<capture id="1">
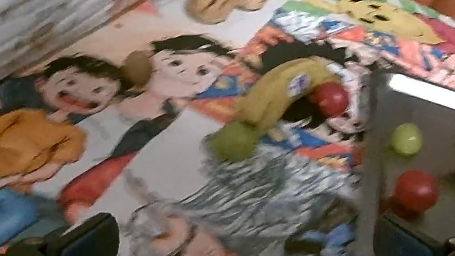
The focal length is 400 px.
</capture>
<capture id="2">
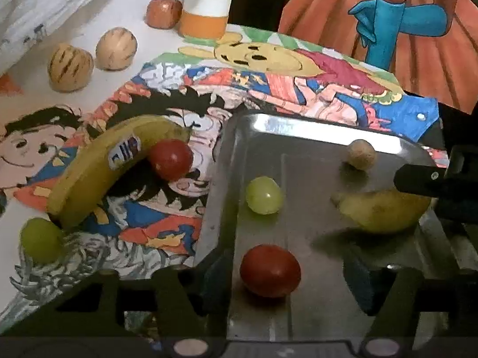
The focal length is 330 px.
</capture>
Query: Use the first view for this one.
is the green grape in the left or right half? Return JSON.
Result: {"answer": "right"}
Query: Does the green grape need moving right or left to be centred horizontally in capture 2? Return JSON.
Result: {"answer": "right"}
